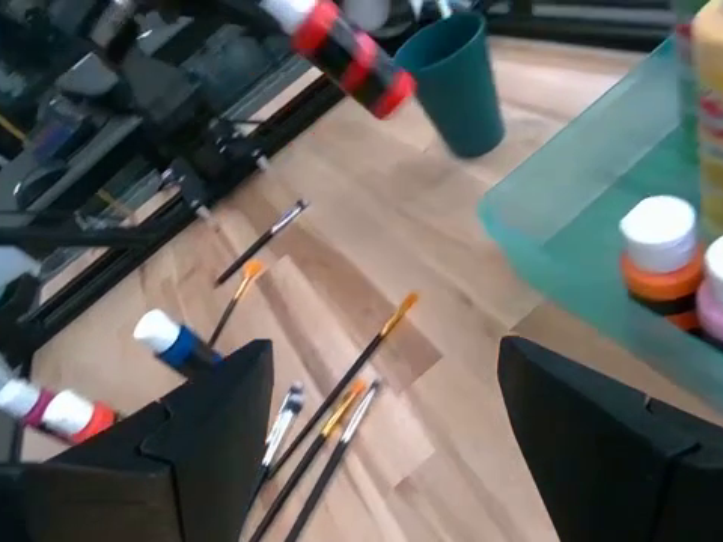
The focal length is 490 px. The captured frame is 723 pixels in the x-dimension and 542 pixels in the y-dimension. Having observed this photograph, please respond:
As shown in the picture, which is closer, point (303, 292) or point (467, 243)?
point (467, 243)

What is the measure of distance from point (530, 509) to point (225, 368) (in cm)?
22.5

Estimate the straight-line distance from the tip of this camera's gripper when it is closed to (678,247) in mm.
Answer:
157

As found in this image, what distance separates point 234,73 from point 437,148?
10.603 feet

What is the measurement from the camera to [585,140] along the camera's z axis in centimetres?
33.2

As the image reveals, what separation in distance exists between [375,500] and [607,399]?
0.827ft

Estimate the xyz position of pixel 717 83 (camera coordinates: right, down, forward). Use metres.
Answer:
(0.161, -0.085, 0.222)

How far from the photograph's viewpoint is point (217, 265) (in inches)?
22.35

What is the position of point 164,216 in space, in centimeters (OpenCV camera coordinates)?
(-28.3, -7.9, 69.1)

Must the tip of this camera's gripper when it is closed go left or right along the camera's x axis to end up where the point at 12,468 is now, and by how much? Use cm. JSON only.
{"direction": "left", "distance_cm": 3.2}

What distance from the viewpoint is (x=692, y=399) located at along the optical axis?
0.25 metres

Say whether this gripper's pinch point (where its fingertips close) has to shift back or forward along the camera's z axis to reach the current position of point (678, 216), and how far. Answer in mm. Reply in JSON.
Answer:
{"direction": "forward", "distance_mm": 95}

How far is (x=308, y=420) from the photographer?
359 mm

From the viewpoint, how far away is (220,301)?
20.29 inches

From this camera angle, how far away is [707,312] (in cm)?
19.9

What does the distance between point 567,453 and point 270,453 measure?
0.995ft

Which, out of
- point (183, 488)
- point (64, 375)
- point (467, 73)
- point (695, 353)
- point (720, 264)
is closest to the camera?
point (183, 488)

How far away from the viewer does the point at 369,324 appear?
0.39 m

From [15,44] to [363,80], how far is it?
3555mm

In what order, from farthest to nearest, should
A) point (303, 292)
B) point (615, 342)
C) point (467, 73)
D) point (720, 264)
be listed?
point (303, 292) > point (467, 73) > point (615, 342) > point (720, 264)

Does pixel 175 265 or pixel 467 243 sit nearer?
pixel 467 243

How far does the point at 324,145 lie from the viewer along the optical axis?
0.63m

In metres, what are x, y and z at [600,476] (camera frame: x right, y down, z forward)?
(0.035, 0.030, 0.072)

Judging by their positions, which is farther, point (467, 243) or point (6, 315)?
point (6, 315)

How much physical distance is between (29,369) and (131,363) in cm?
22.7

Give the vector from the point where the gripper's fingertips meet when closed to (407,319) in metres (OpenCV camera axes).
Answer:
(0.027, 0.019, 0.266)

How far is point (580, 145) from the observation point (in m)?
0.33
